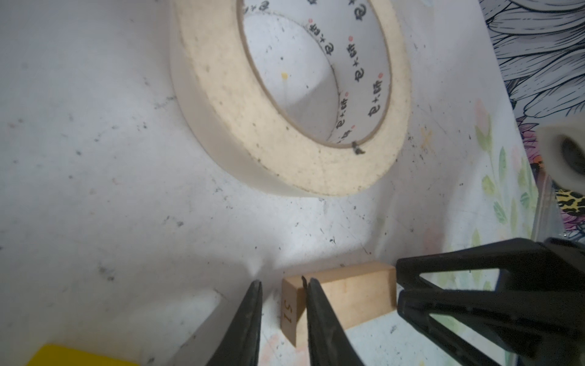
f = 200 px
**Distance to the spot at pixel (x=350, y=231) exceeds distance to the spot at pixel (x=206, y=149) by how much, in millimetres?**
44

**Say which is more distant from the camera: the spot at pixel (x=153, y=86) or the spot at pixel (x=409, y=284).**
spot at pixel (x=409, y=284)

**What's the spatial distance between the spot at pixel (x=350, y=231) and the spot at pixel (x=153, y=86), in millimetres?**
128

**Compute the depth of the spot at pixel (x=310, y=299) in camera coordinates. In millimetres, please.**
82

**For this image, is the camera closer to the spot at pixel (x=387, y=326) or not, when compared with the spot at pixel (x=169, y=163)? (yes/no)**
No

